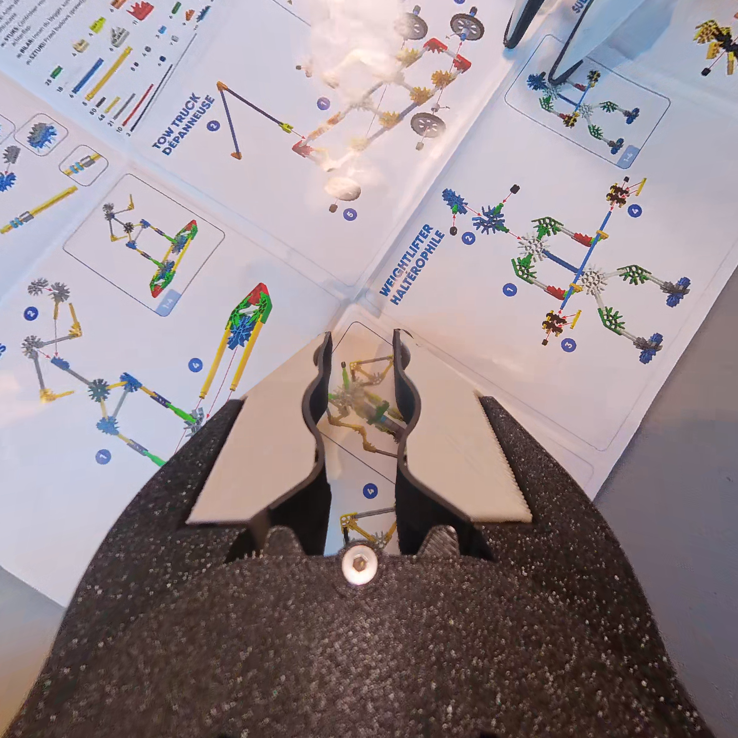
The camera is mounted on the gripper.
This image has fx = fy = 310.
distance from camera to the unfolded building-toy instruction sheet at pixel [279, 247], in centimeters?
About 15.7 cm
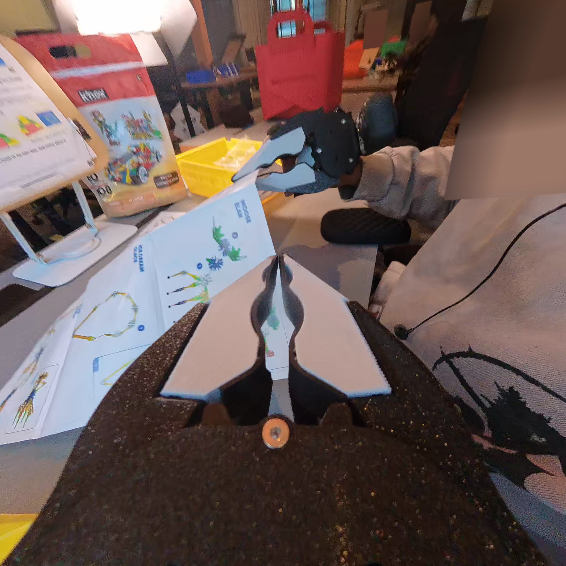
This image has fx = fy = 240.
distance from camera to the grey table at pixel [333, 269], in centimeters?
About 43.6 cm
